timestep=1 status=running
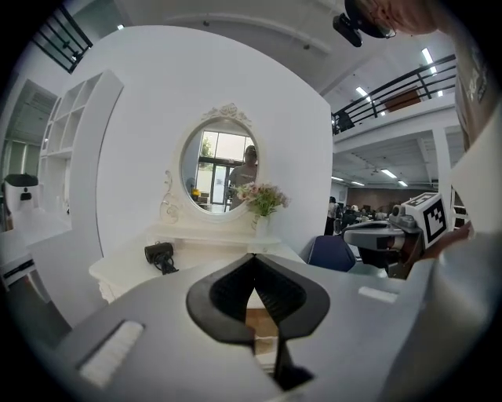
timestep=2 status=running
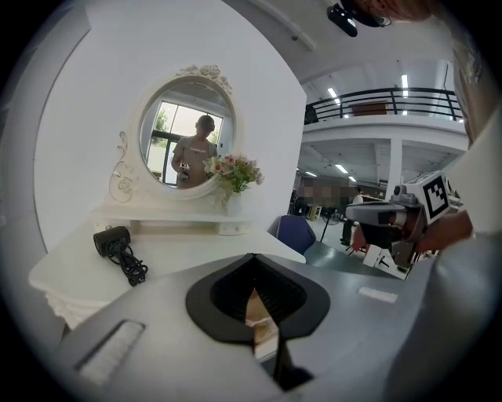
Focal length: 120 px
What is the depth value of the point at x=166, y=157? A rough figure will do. about 46 centimetres
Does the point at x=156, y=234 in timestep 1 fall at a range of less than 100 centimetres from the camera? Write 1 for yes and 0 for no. 1
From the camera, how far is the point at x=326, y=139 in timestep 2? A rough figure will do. about 234 centimetres
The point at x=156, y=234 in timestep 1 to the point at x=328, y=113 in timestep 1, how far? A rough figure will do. about 155 centimetres
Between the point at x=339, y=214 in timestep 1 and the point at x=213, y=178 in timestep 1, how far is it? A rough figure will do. about 413 centimetres
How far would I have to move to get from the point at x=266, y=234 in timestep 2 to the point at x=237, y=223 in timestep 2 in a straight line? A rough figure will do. about 20 centimetres
